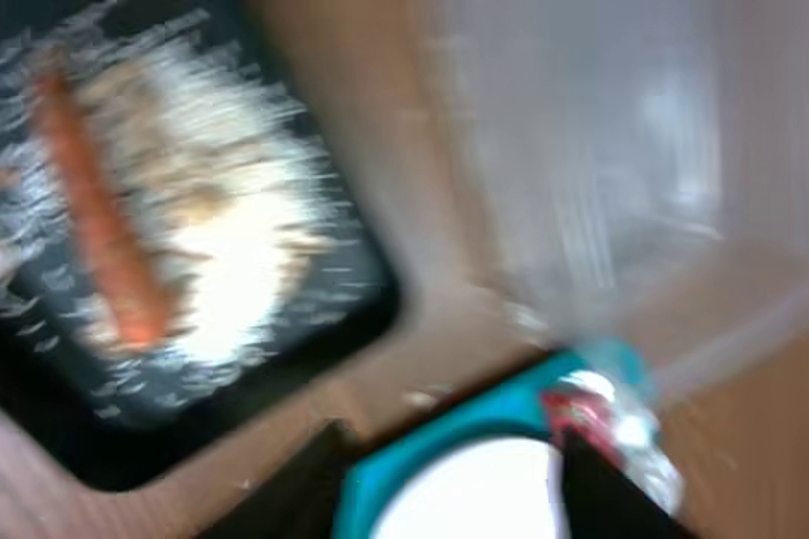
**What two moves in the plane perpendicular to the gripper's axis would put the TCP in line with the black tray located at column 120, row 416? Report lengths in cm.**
left 18.2, then down 11.5

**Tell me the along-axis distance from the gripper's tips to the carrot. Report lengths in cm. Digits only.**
12.7

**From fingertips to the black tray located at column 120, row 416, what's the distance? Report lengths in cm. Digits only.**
25.1

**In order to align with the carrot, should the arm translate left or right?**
left

